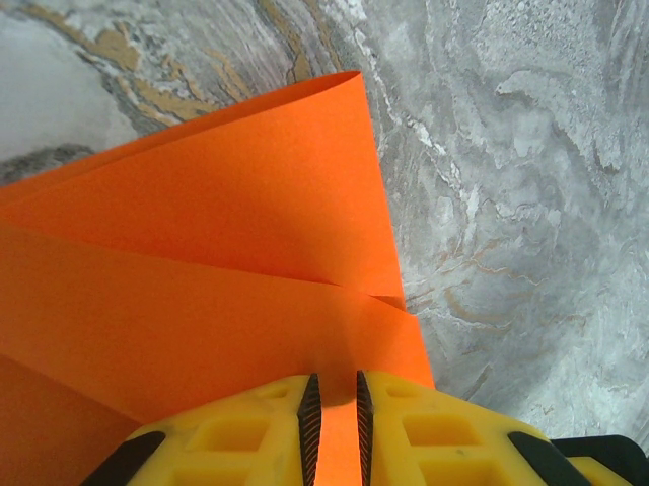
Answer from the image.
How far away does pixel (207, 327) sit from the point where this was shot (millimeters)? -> The depth is 70 millimeters.
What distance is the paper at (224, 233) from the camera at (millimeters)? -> Roughly 68 millimeters from the viewpoint.
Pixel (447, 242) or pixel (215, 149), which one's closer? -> It's pixel (215, 149).
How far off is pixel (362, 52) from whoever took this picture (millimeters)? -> I'd say 81 millimeters.
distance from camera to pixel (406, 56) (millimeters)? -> 89 millimeters, roughly.
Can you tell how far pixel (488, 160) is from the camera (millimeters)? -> It's 119 millimeters away.
